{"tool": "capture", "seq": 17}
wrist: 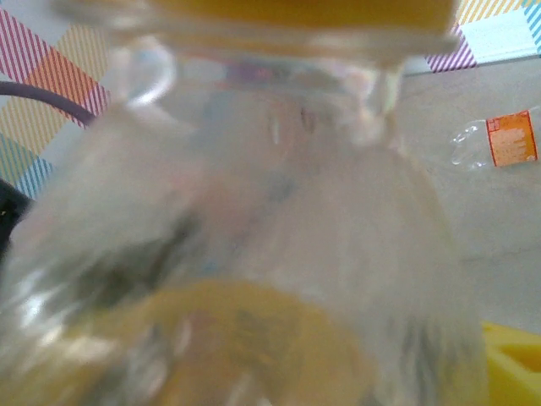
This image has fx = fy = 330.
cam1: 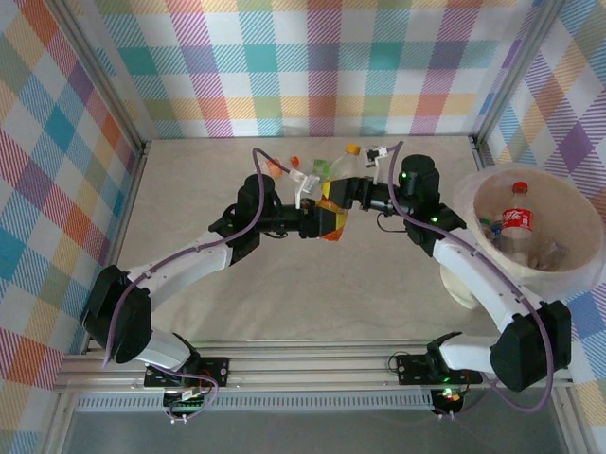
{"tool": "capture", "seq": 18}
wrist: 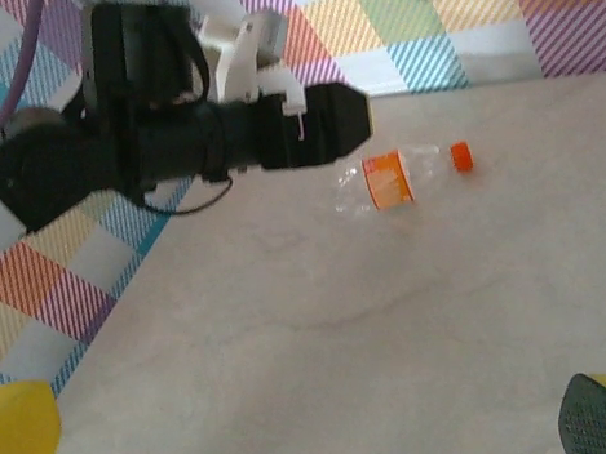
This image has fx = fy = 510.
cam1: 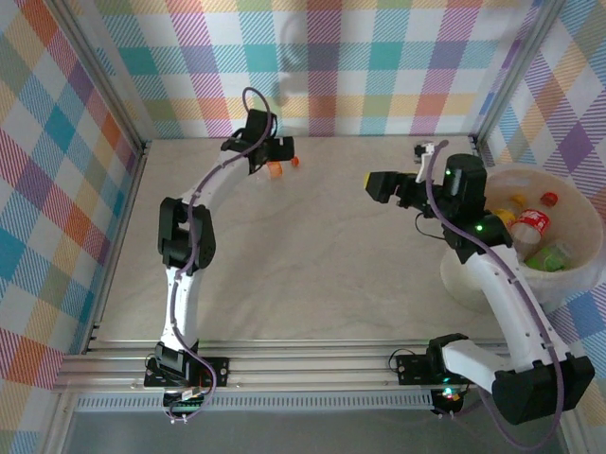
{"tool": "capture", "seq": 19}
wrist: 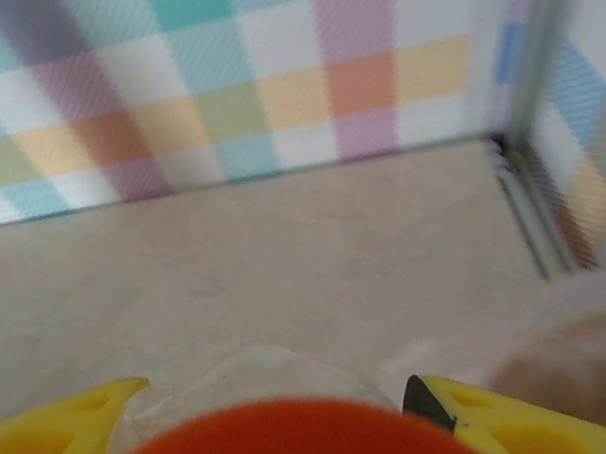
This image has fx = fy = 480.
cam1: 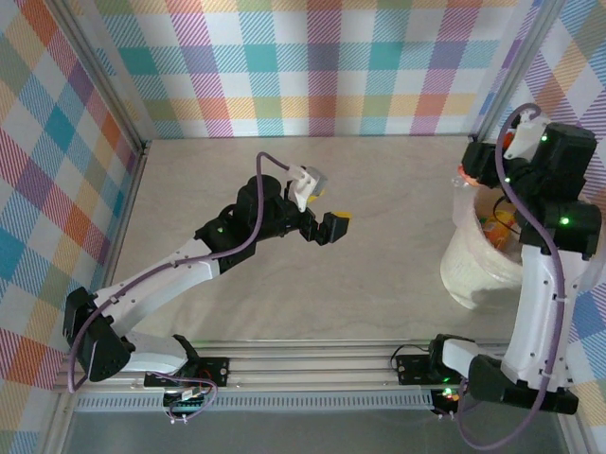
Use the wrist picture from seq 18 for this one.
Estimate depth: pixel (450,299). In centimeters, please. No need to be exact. 47 centimetres
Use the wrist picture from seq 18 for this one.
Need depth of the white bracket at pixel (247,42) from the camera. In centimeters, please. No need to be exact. 39 centimetres
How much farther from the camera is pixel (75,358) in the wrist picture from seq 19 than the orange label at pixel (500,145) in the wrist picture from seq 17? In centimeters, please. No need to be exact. 21 centimetres
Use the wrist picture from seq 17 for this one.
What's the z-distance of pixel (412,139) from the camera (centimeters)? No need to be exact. 56 centimetres
